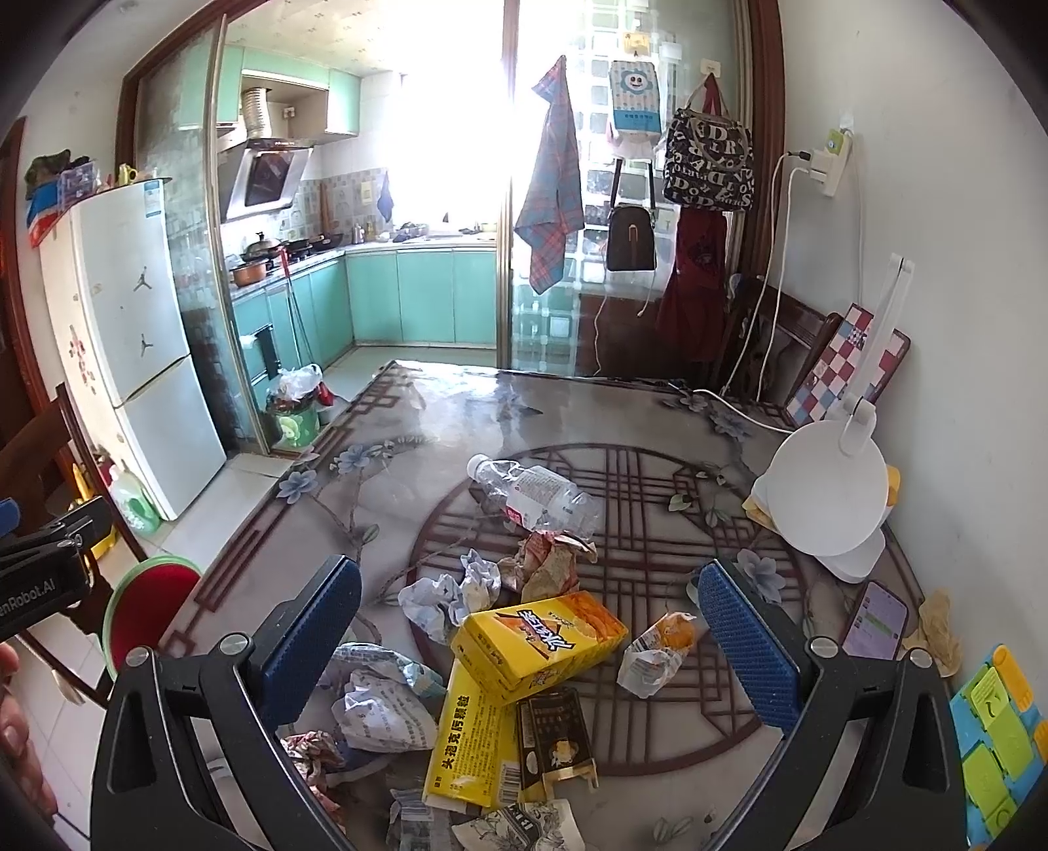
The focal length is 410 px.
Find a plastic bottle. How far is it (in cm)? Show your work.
Location: (540, 497)
Opposite edges: (518, 523), (545, 468)
Apparent size = sqrt((545 - 518)^2 + (523 - 468)^2) = 61 px
Real size ≈ 6.4 cm
Depth = focal length * real size / apparent size = 410 * 6.4 / 61 = 43.0 cm
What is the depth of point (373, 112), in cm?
225.5
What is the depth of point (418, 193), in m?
2.63
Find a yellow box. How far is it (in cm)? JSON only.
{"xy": [518, 651], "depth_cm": 22.1}
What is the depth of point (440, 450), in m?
0.55
